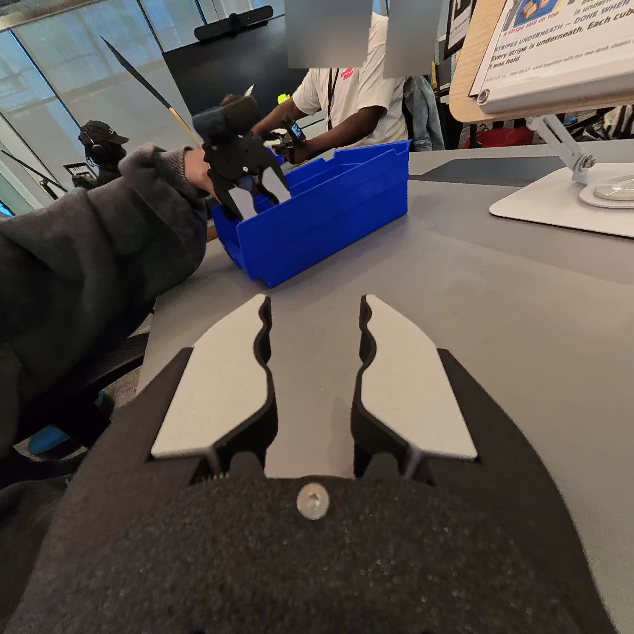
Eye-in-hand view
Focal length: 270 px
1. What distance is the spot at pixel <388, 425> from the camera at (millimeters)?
Around 67 mm.
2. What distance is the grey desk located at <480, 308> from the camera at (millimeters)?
Around 234 mm.
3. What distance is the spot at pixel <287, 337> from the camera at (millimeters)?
Around 288 mm.
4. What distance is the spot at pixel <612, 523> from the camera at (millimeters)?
Around 115 mm.
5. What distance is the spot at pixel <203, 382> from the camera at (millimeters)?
Around 78 mm.
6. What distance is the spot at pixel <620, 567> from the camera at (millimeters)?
Around 106 mm.
